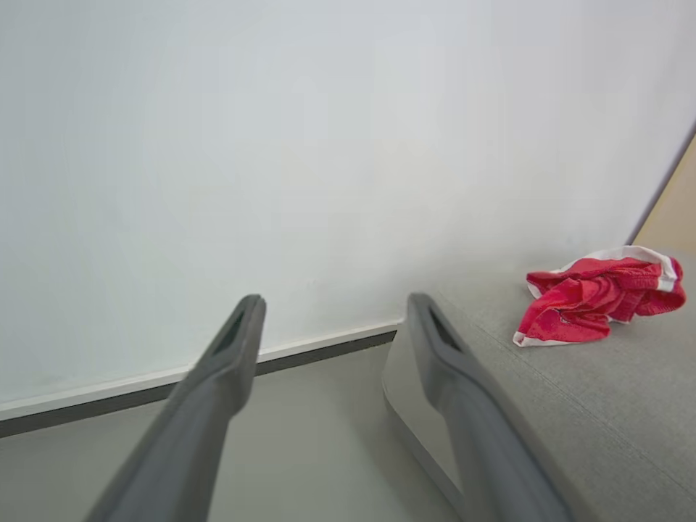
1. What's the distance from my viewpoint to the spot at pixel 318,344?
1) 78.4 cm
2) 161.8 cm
1) 78.4 cm
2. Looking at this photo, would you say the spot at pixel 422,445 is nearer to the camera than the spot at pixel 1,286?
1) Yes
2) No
2) No
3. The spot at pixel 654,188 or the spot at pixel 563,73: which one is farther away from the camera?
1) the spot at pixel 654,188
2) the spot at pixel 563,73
1) the spot at pixel 654,188
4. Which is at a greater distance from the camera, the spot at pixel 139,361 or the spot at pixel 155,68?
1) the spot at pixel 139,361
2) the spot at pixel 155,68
1) the spot at pixel 139,361
